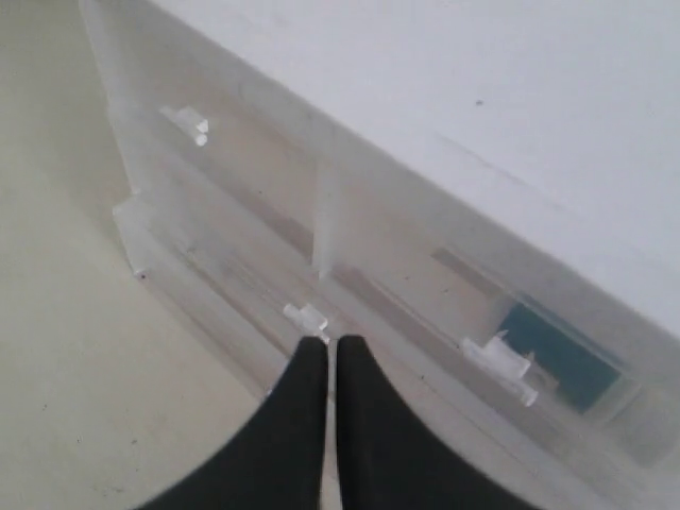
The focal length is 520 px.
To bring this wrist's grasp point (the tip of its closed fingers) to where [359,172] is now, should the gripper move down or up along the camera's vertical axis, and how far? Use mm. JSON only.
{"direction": "up", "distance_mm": 53}

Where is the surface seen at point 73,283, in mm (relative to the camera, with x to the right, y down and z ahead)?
(-207, 40, 412)

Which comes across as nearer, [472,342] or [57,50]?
[472,342]

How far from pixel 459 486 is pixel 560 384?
13.0 cm

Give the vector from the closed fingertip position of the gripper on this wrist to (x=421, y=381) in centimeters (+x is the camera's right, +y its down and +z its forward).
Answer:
(3.8, 3.6, 11.8)

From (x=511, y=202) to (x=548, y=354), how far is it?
0.177 feet

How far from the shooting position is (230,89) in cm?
20.8

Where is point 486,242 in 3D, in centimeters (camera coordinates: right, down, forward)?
(4.4, 0.3, 15.6)

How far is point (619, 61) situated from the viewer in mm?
213

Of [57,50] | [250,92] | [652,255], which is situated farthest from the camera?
[57,50]

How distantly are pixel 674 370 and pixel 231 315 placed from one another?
268mm

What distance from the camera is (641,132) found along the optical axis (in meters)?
0.181

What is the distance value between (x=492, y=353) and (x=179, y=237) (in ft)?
0.790

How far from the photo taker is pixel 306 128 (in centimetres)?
18.8

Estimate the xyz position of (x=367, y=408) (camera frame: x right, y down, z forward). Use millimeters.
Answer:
(5, 28, 84)

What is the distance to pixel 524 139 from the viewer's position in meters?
0.175

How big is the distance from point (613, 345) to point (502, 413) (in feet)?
0.255

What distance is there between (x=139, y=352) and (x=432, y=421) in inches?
8.91

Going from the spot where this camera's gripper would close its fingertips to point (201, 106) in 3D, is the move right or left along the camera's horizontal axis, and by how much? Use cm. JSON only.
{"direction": "left", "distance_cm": 6.6}

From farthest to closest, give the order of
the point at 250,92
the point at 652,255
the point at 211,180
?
the point at 211,180 > the point at 250,92 > the point at 652,255

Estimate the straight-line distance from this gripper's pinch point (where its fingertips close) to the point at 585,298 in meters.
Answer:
0.072

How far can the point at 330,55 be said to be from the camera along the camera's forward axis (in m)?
0.203

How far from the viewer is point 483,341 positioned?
19.0 cm

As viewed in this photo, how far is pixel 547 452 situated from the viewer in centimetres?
20.1

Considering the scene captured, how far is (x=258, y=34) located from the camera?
0.208 metres

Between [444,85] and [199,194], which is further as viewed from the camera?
[199,194]

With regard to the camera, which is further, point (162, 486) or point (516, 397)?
point (162, 486)
